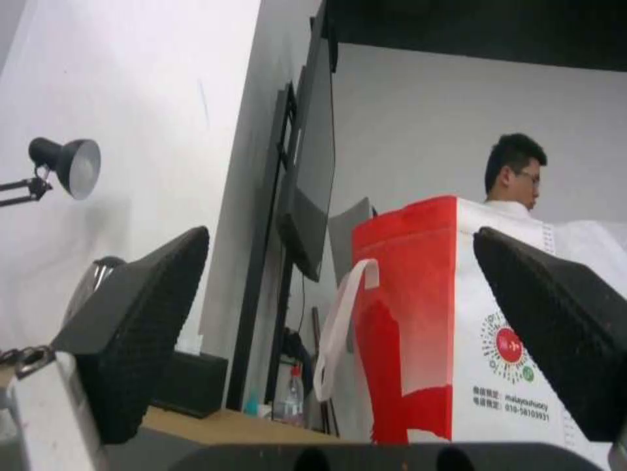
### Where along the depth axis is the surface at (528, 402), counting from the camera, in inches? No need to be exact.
10

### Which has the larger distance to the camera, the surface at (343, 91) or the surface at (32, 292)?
surface at (343, 91)

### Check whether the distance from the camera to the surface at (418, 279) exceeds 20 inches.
No

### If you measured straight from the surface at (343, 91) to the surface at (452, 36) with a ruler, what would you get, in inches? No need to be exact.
42

